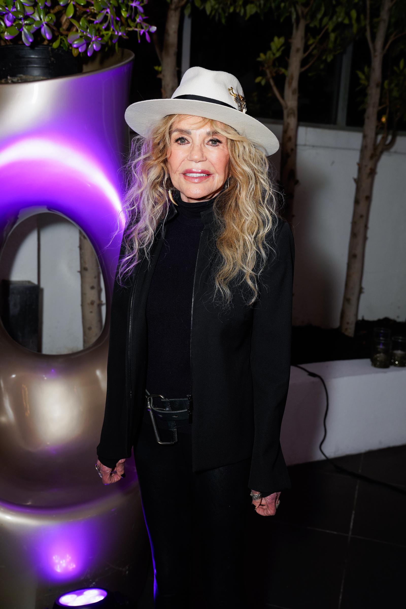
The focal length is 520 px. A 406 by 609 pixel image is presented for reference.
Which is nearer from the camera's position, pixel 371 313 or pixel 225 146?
pixel 225 146

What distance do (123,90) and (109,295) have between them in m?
0.65

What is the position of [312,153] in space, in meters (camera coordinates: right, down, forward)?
(0.84, -1.16, 3.98)

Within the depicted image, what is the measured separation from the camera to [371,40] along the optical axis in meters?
3.28

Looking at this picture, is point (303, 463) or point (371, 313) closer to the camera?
point (303, 463)

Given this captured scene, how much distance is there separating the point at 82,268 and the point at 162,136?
5.14 ft

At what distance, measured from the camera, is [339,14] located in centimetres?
309

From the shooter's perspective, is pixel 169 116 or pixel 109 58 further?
pixel 109 58

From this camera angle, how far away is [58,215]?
3139mm

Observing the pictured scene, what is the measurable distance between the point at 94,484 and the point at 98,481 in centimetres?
2

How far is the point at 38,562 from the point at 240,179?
1.23 metres

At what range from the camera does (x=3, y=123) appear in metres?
1.53

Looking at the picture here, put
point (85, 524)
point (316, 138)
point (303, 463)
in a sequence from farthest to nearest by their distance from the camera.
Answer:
point (316, 138)
point (303, 463)
point (85, 524)

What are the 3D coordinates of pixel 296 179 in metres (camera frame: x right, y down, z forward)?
(0.71, -0.95, 3.95)

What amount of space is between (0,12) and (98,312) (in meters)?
1.62

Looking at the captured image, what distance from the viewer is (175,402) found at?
4.03 feet

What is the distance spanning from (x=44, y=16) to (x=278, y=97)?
1.96 meters

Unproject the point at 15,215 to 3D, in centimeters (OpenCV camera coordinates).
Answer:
(-60, -29, 167)

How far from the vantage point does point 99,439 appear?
1762mm

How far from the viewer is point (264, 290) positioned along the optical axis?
116 centimetres

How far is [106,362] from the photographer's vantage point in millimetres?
1789

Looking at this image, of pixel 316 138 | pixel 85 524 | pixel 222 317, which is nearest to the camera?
pixel 222 317

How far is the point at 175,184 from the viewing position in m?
1.25
